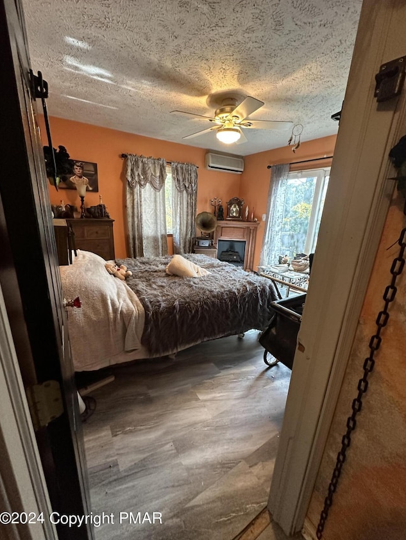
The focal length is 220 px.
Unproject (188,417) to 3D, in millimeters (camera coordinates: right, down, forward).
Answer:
(-104, 1042, 1541)

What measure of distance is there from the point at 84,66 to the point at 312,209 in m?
3.35

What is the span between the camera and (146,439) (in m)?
1.39

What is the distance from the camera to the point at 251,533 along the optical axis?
1000 millimetres

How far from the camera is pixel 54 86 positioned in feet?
7.09

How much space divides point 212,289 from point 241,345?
2.60 ft

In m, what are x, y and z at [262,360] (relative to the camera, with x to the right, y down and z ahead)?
(0.59, 0.90, 2.17)

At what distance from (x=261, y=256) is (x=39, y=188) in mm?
4088

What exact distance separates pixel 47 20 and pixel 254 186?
3737 mm

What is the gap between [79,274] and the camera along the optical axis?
1.59 metres

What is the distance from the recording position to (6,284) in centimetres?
37

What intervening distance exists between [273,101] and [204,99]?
2.40 feet

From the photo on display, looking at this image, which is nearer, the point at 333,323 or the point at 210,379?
the point at 333,323

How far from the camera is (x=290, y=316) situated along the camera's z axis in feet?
4.78

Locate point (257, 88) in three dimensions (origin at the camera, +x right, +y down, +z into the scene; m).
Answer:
(0.52, -1.71, 2.07)

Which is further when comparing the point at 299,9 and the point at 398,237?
the point at 299,9

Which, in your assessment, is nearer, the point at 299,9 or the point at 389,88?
the point at 389,88

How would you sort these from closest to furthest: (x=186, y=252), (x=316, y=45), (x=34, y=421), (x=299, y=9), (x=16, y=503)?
(x=16, y=503), (x=34, y=421), (x=299, y=9), (x=316, y=45), (x=186, y=252)

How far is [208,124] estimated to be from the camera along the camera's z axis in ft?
10.0

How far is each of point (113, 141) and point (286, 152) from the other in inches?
113

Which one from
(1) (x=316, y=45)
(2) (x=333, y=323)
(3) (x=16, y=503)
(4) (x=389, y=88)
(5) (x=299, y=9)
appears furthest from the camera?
(1) (x=316, y=45)

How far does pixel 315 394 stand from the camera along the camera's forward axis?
0.80 metres

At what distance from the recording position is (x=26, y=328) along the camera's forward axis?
414 millimetres
